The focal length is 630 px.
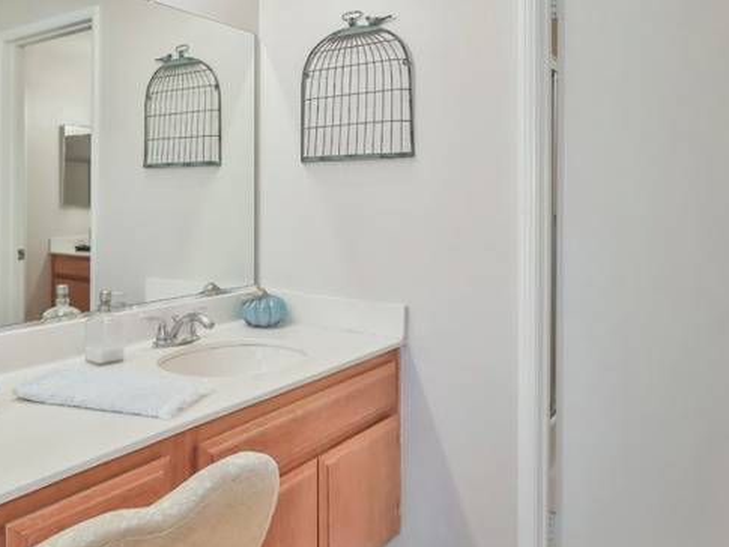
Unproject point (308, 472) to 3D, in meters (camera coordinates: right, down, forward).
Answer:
(-0.14, 0.48, 1.53)

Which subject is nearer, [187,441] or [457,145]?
[187,441]

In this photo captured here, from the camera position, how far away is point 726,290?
1977mm

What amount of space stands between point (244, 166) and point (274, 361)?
2.41 ft

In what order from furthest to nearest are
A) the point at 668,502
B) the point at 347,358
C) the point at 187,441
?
1. the point at 668,502
2. the point at 347,358
3. the point at 187,441

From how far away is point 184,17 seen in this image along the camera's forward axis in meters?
1.90

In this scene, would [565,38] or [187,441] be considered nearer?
[187,441]

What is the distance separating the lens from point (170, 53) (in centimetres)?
187

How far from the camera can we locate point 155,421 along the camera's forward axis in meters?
1.13

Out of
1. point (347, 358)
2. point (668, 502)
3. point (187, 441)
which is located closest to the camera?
point (187, 441)

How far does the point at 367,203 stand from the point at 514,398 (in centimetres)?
72

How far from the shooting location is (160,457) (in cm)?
112

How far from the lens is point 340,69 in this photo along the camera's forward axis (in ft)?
6.59

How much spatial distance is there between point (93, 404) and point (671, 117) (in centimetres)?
172

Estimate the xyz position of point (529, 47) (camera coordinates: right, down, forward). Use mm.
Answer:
(435, -608, 1735)

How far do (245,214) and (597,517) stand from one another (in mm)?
1444

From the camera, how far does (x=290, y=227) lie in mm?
2151

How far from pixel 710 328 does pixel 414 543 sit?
3.55ft

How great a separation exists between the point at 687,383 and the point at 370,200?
3.50 feet

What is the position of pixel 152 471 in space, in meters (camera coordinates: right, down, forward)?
(-0.38, 0.36, 1.10)

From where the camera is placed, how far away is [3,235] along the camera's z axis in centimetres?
141

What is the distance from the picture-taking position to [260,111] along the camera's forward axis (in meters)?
2.19
